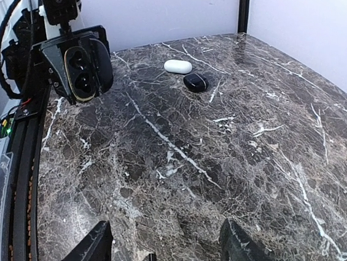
The white pebble-shaped case seen at <177, 65> — depth? Tell me briefly. -> 472 mm or so.
Depth-wise, the spot at pixel <229, 152> or the spot at pixel <274, 239>: which comes first? Answer in a sentence. -> The spot at pixel <274, 239> is nearer.
What depth would a depth sensor at the camera report for the spot at pixel <53, 109>? Answer in a sentence. -> It's about 394 mm away.
what is distance of the spot at pixel <25, 5> to the camera
Tell me briefly. -> 242 mm from the camera.
Say whether the spot at pixel <131, 3> is located less than 200 mm from the camera that shot this. Write 1 for yes and 0 for no. -> 0
